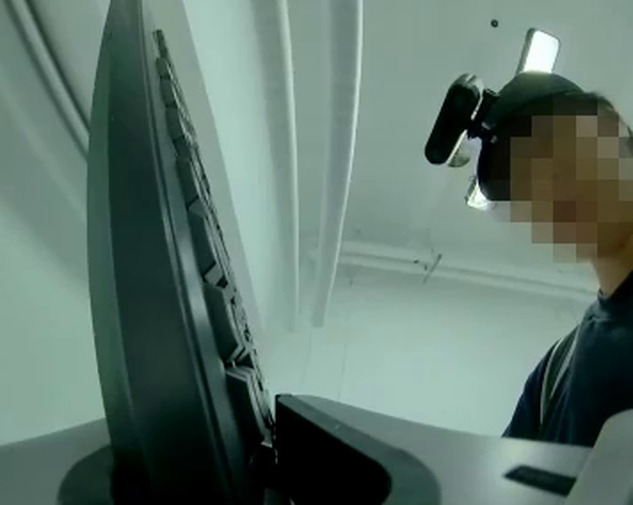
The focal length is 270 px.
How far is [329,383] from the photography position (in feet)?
4.559

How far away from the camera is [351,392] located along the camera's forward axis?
1.368 meters

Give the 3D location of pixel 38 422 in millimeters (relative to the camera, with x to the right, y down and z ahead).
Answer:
(-662, 434, 360)

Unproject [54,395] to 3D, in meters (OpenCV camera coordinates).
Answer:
(-0.663, 0.385, 0.429)

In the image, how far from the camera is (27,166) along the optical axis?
1.301 ft

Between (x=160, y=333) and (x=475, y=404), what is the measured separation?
1.838 m

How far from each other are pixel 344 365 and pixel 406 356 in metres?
0.360

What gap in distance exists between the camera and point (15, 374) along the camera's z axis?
0.333m

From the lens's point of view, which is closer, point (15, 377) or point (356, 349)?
point (15, 377)

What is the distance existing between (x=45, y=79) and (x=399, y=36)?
3.617 feet

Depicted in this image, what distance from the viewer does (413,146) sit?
3.772ft

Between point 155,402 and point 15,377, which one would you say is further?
point 15,377

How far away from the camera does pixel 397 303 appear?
1660mm

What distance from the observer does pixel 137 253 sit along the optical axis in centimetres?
6.1

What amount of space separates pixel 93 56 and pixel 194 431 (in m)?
0.832

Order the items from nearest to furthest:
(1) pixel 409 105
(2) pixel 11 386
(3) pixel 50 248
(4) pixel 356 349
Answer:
(2) pixel 11 386, (3) pixel 50 248, (1) pixel 409 105, (4) pixel 356 349

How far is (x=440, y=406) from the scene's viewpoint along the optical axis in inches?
53.51

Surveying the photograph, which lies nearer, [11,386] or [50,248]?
[11,386]

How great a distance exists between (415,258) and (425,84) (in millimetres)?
940

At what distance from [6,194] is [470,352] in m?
2.115

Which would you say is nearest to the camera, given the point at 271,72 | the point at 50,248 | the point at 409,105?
the point at 50,248

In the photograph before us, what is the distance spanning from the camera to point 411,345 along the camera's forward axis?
1524 millimetres

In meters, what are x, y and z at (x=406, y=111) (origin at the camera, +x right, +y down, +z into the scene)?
(0.375, -0.555, 1.035)
